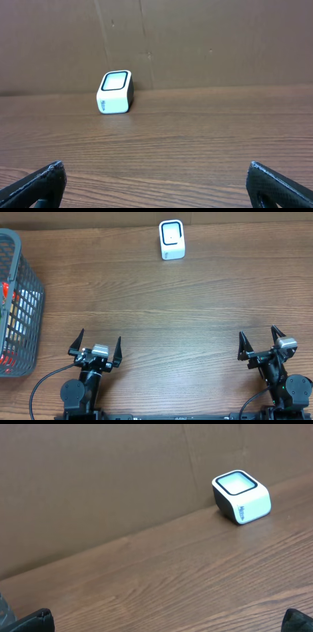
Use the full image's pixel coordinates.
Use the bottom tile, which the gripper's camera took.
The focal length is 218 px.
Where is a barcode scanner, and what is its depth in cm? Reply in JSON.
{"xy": [241, 496], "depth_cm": 47.2}
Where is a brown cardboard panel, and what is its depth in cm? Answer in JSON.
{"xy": [82, 484], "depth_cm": 57.5}
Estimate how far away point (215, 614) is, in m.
0.304
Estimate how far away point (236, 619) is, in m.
0.287
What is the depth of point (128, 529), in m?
0.646
